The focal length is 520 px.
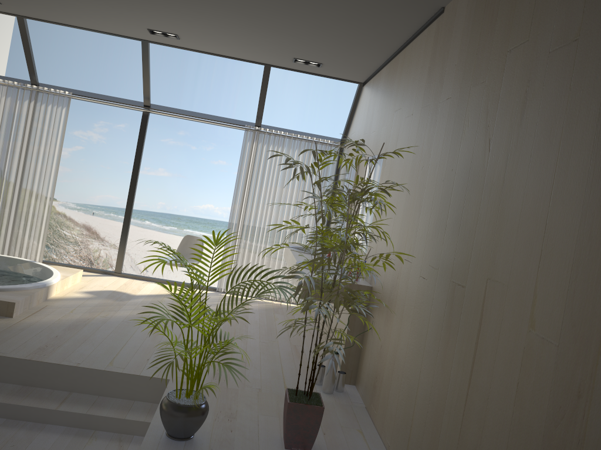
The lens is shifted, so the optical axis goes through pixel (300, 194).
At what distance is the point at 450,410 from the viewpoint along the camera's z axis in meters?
2.30

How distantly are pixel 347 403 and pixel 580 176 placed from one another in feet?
8.30

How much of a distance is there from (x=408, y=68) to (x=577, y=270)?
9.01 feet

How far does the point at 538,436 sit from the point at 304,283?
2.42 m

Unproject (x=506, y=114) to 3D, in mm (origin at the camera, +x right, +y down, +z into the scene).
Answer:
(896, -346, 2262)

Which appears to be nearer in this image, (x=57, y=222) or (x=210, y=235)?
(x=57, y=222)

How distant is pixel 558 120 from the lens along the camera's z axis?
185 cm

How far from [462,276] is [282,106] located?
578 inches

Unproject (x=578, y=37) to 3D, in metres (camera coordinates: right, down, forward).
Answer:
(0.97, -0.55, 1.82)

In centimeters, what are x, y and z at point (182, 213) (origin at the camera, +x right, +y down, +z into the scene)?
(-376, 63, 1650)

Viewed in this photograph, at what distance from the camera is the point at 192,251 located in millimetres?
6122

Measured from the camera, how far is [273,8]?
4001 mm

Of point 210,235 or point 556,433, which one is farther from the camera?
point 210,235

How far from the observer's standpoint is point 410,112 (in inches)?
149

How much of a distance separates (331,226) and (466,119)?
388cm

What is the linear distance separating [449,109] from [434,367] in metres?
1.42

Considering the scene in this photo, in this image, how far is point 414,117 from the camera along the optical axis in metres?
3.66

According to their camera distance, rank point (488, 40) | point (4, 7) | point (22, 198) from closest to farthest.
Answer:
1. point (488, 40)
2. point (4, 7)
3. point (22, 198)

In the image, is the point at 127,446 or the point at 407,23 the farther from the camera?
the point at 407,23

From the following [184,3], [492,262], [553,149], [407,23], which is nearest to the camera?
[553,149]

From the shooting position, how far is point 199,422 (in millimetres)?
2691

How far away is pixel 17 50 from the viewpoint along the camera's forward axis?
1404 cm

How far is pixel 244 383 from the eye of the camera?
365 cm
